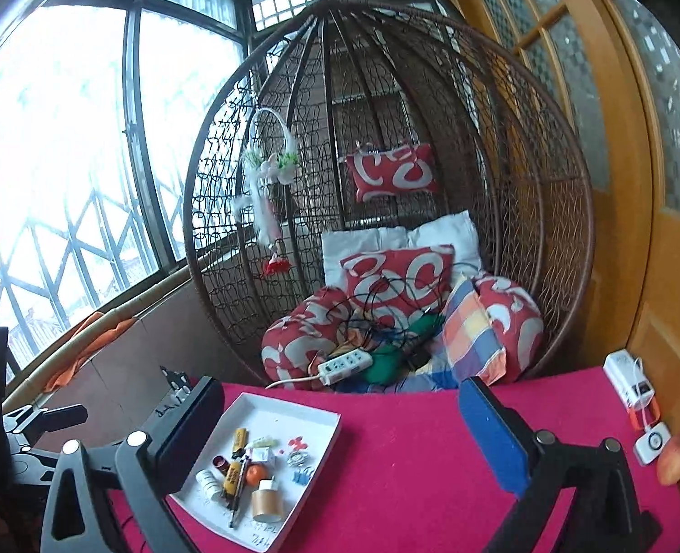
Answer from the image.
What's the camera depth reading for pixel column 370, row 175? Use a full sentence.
Pixel column 370, row 175 has a depth from the camera of 0.927 meters.
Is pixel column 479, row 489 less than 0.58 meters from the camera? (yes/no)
Yes.
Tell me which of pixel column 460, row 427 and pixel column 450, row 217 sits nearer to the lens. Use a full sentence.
Between pixel column 460, row 427 and pixel column 450, row 217, the one closer to the camera is pixel column 460, row 427.
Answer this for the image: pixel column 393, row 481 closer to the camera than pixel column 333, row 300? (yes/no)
Yes.
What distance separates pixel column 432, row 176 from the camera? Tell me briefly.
Pixel column 432, row 176 is at a depth of 0.882 meters.
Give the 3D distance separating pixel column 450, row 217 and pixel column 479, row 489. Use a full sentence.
The real-world distance between pixel column 450, row 217 and pixel column 479, row 489 is approximately 0.839 meters.
